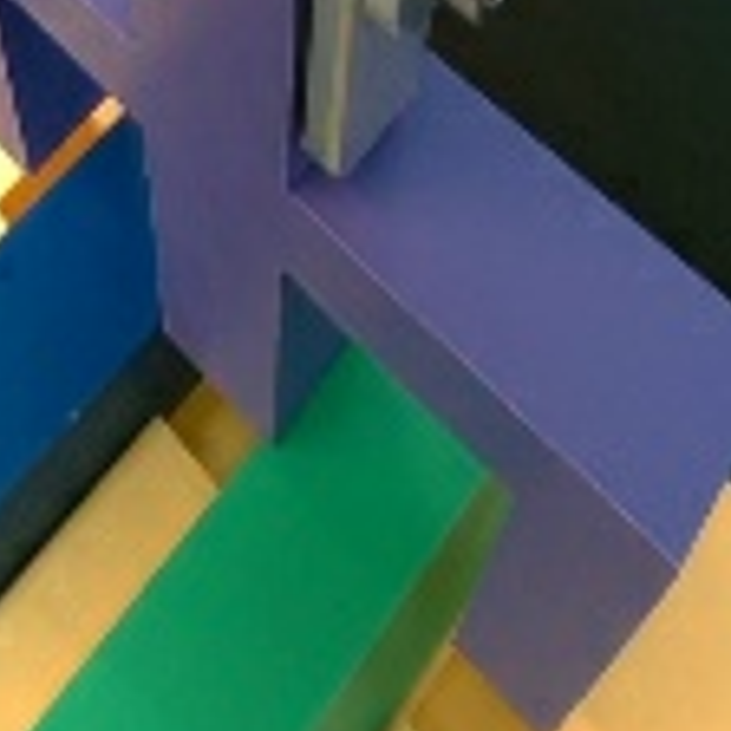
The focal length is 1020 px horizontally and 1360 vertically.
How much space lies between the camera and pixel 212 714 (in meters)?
0.178

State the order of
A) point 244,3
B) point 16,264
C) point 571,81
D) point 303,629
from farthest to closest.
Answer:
1. point 571,81
2. point 16,264
3. point 303,629
4. point 244,3

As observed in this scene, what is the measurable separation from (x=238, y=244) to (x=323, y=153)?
0.033 metres

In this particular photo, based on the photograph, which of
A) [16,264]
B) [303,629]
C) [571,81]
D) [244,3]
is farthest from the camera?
[571,81]

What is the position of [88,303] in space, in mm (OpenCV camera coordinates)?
(-59, -10, 210)

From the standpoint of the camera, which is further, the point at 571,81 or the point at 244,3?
the point at 571,81

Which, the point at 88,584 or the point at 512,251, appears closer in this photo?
the point at 512,251

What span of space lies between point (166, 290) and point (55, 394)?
2.9 centimetres

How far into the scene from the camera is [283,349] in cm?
18.1

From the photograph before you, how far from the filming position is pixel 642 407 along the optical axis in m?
0.142

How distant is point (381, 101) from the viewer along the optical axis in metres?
0.138

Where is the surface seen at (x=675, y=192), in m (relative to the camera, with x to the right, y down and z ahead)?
(0.088, -0.038, 0.306)

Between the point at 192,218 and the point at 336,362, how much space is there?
0.045 m

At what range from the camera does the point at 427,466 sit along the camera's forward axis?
0.200m

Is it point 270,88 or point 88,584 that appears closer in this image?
point 270,88

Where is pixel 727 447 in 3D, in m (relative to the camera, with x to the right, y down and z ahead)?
(0.046, 0.007, 0.142)

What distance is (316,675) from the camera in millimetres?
182

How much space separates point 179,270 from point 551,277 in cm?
7.3

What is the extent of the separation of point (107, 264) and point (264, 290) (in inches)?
2.29

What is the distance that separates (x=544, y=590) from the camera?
6.44 inches

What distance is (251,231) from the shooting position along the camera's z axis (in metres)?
0.162

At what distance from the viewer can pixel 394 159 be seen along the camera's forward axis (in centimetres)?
15.3

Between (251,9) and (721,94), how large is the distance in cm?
19.1
